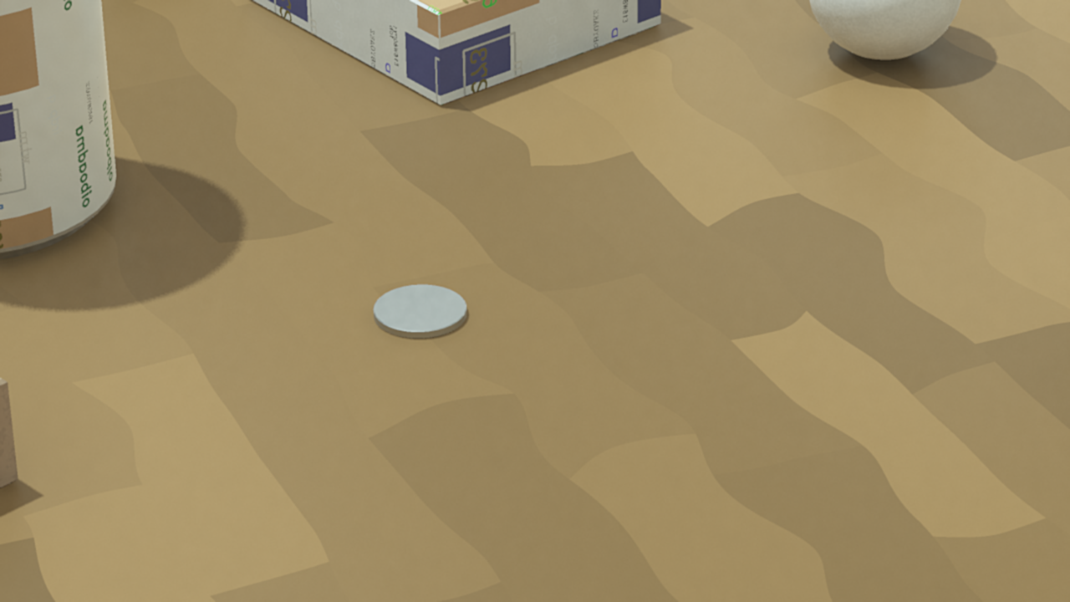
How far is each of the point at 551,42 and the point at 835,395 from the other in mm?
172

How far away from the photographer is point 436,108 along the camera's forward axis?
2.636 ft

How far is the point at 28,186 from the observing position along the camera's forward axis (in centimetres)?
72.8

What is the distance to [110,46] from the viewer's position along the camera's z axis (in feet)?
2.743

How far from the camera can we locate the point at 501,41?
808mm

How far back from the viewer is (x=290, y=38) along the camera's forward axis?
839 millimetres

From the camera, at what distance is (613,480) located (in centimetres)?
65.6

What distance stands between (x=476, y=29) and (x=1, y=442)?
0.202 metres

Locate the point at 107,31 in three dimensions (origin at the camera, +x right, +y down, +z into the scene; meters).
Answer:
(-0.112, -0.071, 0.844)

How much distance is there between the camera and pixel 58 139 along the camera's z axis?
2.391 ft

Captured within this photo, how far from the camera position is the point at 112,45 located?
0.837 metres

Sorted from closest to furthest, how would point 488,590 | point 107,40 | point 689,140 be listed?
point 488,590
point 689,140
point 107,40

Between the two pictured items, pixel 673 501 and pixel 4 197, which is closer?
pixel 673 501

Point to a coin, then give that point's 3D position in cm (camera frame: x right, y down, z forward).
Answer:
(420, 311), at (-2.5, 0.2, 71.2)

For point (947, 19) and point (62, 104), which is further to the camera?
point (947, 19)

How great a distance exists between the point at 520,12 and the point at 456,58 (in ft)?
0.071

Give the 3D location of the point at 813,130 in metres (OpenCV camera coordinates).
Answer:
(0.069, -0.042, 0.791)

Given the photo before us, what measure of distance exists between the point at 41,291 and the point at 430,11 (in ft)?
0.423
